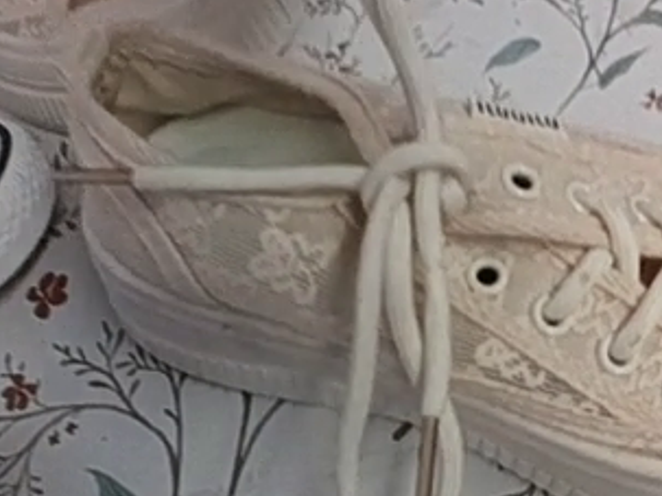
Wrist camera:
Estimate depth: the spot at (234, 414).
Options: 41.1 cm | 20.5 cm
Answer:
20.5 cm
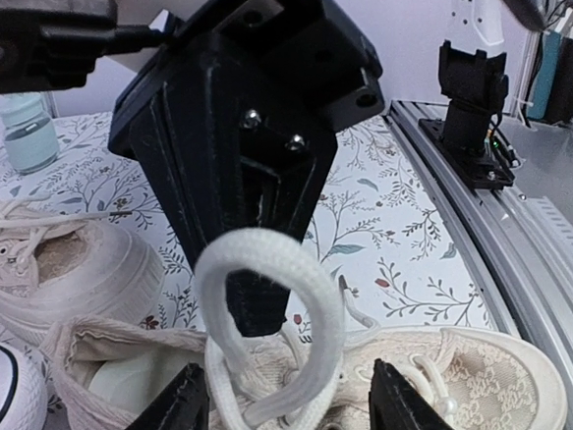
Estimate depth: the spot at (99, 98).
Options: 59.3 cm | 37.6 cm
Answer:
59.3 cm
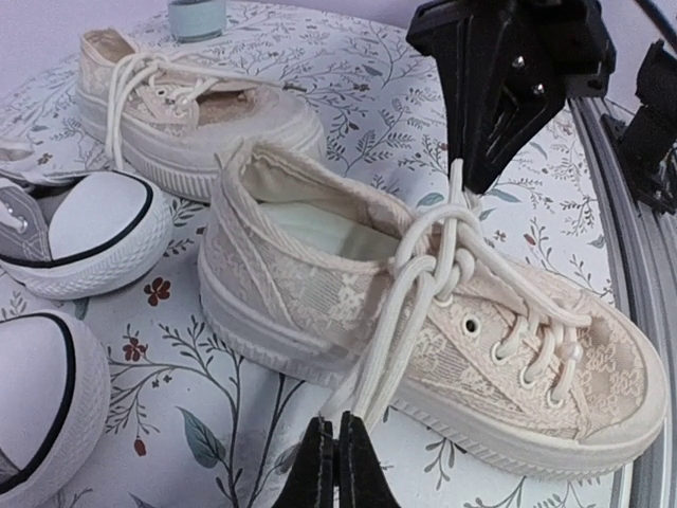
Estimate depth: the spot at (569, 47).
Options: 6.6 cm | 12.3 cm
Answer:
12.3 cm
